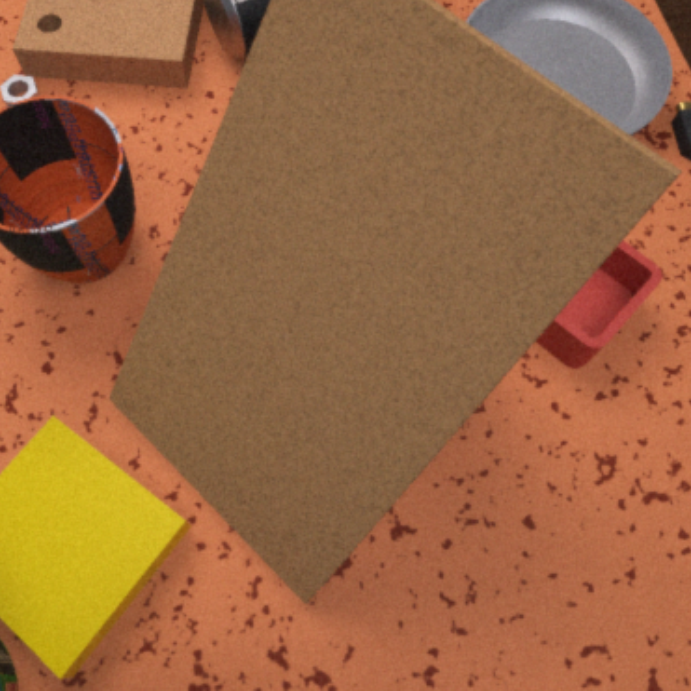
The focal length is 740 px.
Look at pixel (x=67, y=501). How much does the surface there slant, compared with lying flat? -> 12°
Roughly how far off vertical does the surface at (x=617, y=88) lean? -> 90°
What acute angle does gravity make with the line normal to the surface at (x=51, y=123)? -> 88°
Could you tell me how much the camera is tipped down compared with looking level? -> 68°
